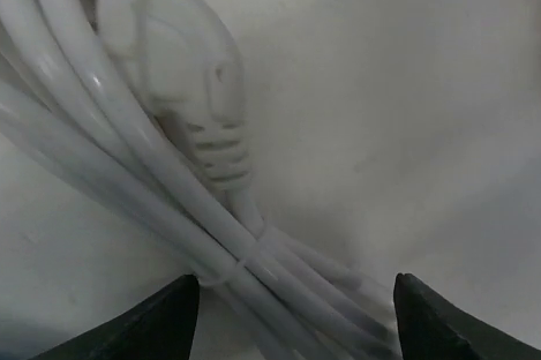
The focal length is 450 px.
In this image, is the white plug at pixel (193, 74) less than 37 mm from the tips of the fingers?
No.
